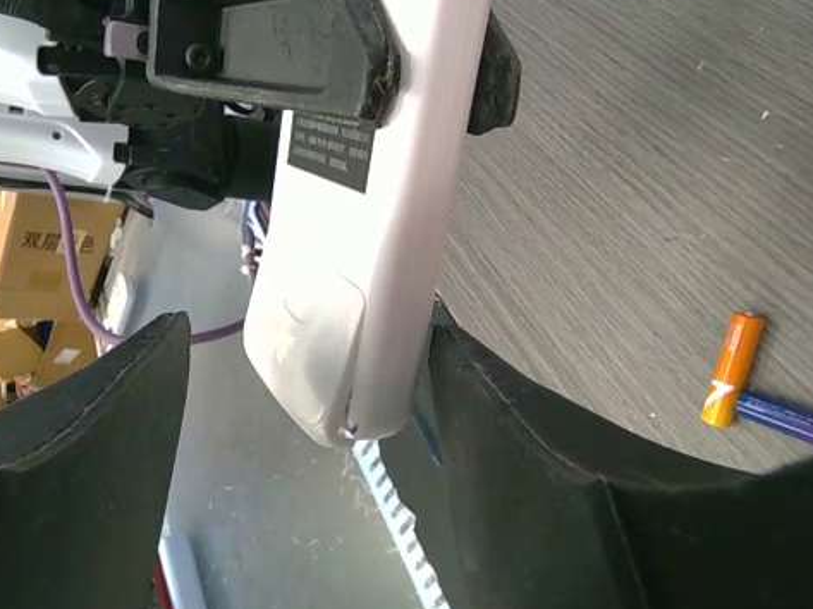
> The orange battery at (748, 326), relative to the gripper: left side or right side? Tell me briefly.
From what I can see, right.
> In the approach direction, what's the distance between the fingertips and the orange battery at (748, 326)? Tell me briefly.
The orange battery at (748, 326): 5.1 centimetres.
